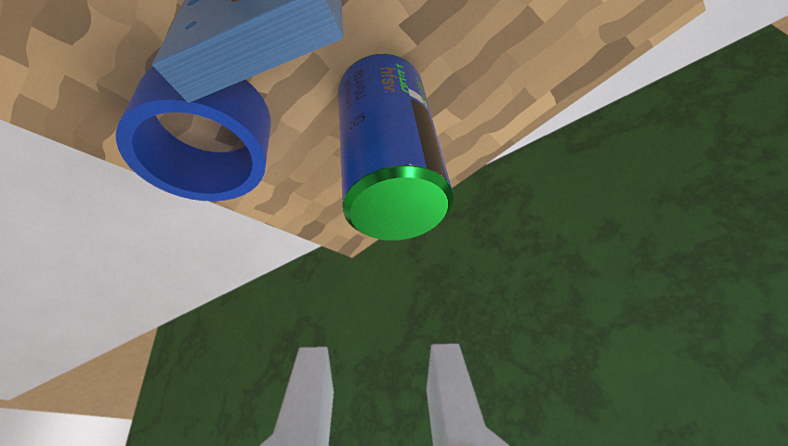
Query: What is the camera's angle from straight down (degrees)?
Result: 53
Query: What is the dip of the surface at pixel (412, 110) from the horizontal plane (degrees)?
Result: 90
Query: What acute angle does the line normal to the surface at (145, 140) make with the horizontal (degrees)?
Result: 0
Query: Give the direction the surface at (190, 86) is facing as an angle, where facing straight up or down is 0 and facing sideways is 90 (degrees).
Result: 0
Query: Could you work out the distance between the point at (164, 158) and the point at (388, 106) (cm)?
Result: 18.5
